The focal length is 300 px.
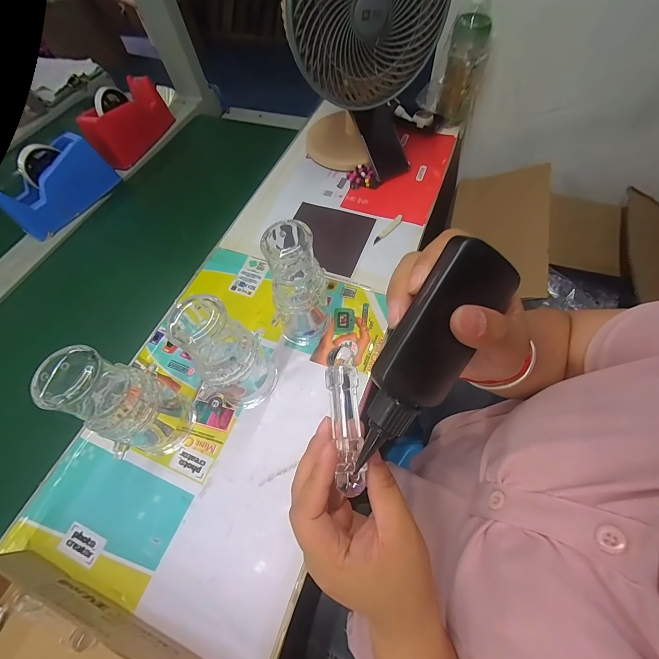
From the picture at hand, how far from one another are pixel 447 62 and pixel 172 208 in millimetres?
694

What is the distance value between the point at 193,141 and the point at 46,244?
42.2 centimetres

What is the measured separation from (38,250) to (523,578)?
861 mm

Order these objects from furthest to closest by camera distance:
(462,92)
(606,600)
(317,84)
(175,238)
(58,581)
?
(175,238)
(462,92)
(317,84)
(58,581)
(606,600)

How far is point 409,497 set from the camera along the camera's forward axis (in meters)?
0.390

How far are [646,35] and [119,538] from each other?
1006 millimetres

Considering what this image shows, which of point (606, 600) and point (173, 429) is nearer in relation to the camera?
point (606, 600)

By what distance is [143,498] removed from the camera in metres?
0.362

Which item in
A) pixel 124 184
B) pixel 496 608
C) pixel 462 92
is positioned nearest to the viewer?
pixel 496 608

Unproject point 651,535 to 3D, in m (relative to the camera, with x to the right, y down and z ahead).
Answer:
(0.179, 0.115, 0.169)

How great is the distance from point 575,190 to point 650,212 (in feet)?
0.604

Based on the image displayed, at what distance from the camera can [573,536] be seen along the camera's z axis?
0.636 feet

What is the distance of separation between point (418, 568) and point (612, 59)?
2.614 feet

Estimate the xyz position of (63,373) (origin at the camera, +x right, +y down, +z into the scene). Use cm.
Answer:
(-23.8, 4.0, 27.3)

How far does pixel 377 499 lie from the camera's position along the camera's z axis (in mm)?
193

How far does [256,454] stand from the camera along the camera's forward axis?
377mm

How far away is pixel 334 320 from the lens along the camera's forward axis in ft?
1.508

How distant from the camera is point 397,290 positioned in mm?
173

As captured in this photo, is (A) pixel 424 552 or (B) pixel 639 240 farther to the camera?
(B) pixel 639 240

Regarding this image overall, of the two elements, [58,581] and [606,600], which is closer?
[606,600]

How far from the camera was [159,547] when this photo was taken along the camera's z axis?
33.6 centimetres

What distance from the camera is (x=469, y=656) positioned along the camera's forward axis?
0.687 ft

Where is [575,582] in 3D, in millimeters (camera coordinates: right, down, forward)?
(145, 149, 179)
